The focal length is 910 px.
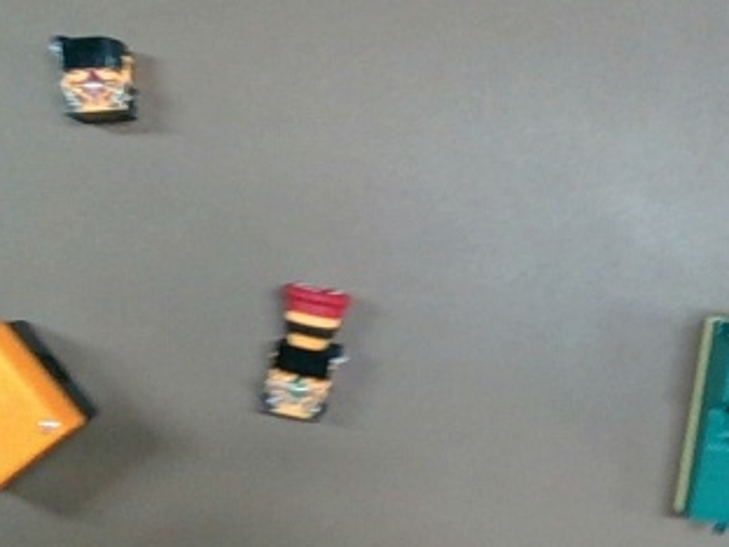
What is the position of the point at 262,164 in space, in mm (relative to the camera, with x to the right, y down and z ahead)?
(-58, -62, 539)

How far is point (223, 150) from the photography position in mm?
540

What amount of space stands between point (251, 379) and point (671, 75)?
1.009 feet

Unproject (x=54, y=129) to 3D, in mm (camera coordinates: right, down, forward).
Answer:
(-176, -82, 543)

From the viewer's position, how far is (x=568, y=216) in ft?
1.755

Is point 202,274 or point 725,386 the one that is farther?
point 202,274

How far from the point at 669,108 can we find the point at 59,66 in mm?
355

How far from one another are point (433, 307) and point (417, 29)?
0.162m

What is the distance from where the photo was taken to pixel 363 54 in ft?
1.766

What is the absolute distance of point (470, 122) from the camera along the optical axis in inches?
21.13

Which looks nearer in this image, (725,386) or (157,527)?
(725,386)

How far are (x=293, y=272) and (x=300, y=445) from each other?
0.103 m

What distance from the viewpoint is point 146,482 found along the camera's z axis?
0.541m

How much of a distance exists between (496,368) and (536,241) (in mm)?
79

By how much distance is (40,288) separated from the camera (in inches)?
21.38

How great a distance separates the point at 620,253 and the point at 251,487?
0.261 m

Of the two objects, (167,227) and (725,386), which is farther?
(167,227)

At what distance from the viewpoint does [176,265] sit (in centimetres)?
54.1

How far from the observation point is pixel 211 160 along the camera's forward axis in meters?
0.540

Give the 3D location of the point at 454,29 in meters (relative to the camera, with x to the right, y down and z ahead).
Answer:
(0.053, -0.142, 0.537)

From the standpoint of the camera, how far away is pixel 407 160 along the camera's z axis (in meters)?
0.537
